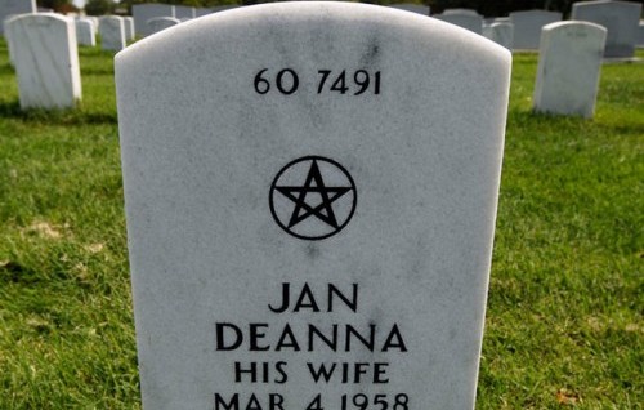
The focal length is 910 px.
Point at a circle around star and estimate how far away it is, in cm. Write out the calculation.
Pixel: (313, 197)
Opposite edges: (271, 205), (356, 190)
Span in pixels = sqrt((356 - 271)^2 + (205 - 190)^2) = 86 px
Real span: about 7.6 cm
Depth = focal length * real span / span in pixels = 910 * 7.6 / 86 = 80.4 cm
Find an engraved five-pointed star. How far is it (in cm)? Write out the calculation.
Pixel: (308, 206)
Opposite edges: (276, 188), (348, 191)
Span in pixels = sqrt((348 - 276)^2 + (191 - 188)^2) = 72 px
Real span: about 6.3 cm
Depth = focal length * real span / span in pixels = 910 * 6.3 / 72 = 79.6 cm
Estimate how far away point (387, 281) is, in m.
0.820
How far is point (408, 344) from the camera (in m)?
0.834
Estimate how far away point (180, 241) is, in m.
0.811
